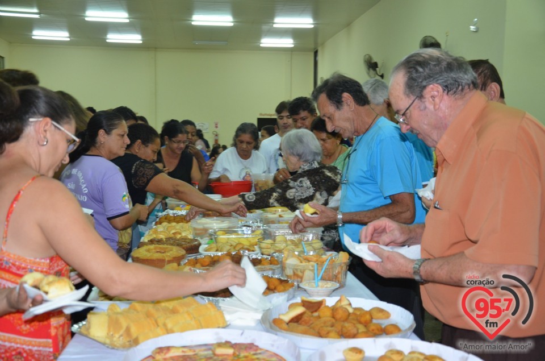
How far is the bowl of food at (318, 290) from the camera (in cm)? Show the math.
Opposite edges: (300, 287), (340, 285)
True span ~ 15.6 cm
Span in the image = sqrt((340 - 300)**2 + (287 - 285)**2) = 40 px
Focal length ~ 510 px
Depth = focal length * true span / span in the image = 510 * 15.6 / 40 = 198.9 cm
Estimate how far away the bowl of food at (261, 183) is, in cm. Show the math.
Opposite edges: (252, 182), (273, 182)
True span ~ 18.7 cm
Span in the image = 273 - 252 = 21 px
Depth = focal length * true span / span in the image = 510 * 18.7 / 21 = 454.1 cm
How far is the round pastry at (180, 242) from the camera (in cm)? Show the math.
Opposite edges: (140, 242), (198, 250)
True span ~ 31.4 cm
Span in the image = sqrt((198 - 140)**2 + (250 - 242)**2) = 59 px
Depth = focal length * true span / span in the image = 510 * 31.4 / 59 = 271.4 cm
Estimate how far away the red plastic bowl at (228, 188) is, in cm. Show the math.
Opposite edges: (212, 190), (252, 188)
True span ~ 34.3 cm
Span in the image = sqrt((252 - 212)**2 + (190 - 188)**2) = 40 px
Depth = focal length * true span / span in the image = 510 * 34.3 / 40 = 437.3 cm
